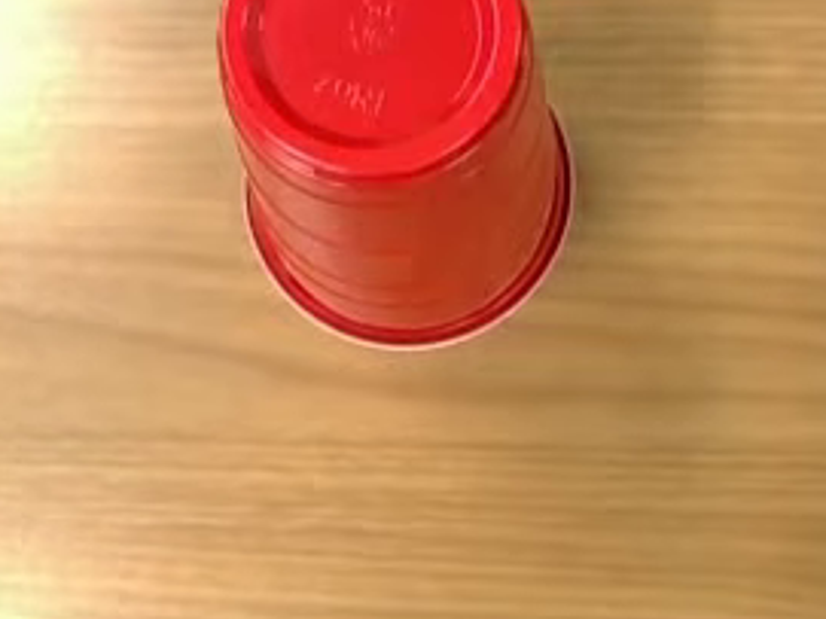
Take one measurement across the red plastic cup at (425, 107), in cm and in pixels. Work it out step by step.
Real span ≈ 6.6 cm
Edge pixels: (245, 161), (540, 73)
Apparent span = sqrt((540 - 245)^2 + (161 - 73)^2) = 308 px
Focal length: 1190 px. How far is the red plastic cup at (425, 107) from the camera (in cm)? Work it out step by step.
Distance from the camera = focal length * real span / apparent span = 1190 * 6.6 / 308 = 25.5 cm
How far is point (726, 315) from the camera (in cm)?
34.6
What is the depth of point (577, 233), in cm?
34.8
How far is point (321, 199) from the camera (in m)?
0.253
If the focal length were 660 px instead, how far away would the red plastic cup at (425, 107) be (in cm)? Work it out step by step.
Distance from the camera = focal length * real span / apparent span = 660 * 6.6 / 308 = 14.1 cm
